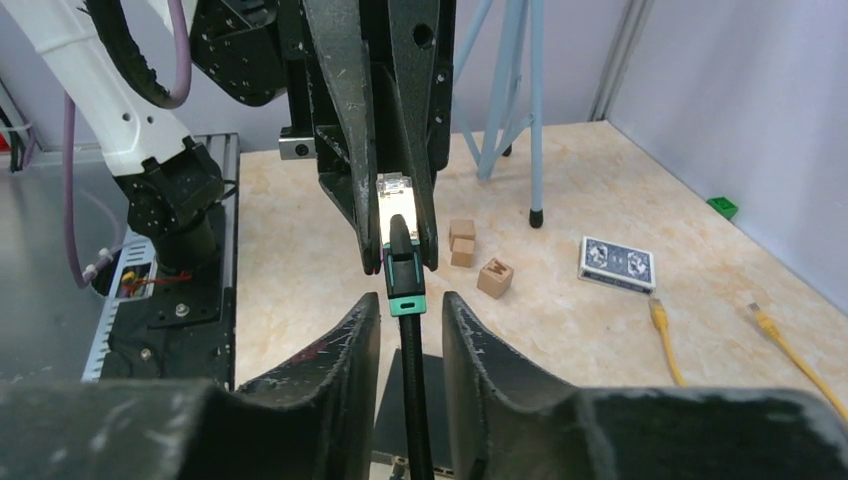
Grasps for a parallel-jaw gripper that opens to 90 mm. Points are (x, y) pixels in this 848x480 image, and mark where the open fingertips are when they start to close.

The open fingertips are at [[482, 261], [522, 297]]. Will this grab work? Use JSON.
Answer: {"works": true}

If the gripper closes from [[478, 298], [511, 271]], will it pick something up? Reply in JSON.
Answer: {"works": true}

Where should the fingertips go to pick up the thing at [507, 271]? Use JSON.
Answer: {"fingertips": [[477, 272], [512, 295]]}

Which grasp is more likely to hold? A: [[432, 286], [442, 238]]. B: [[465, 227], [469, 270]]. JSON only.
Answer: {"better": "B", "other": "finger_hits_object"}

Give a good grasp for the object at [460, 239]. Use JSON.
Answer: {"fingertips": [[442, 245], [480, 249]]}

